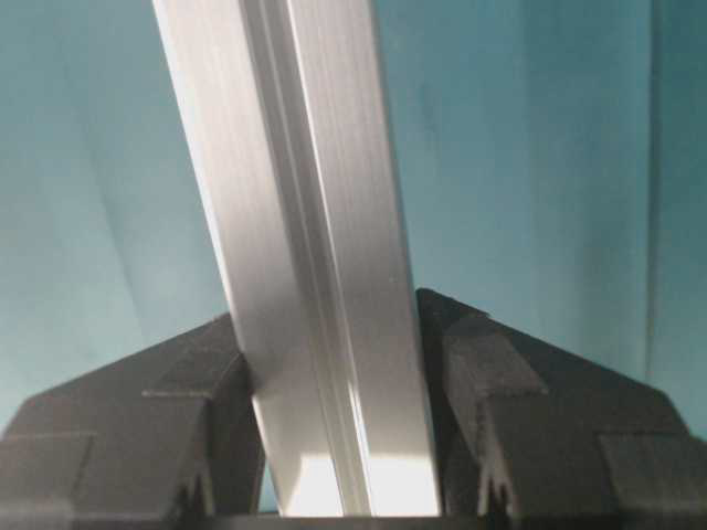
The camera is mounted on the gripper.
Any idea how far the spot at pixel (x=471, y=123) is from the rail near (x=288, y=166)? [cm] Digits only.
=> 32.7
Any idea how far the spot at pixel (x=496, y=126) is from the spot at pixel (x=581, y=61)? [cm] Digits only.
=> 5.8
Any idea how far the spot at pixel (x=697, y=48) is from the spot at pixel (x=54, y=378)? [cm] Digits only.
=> 46.2
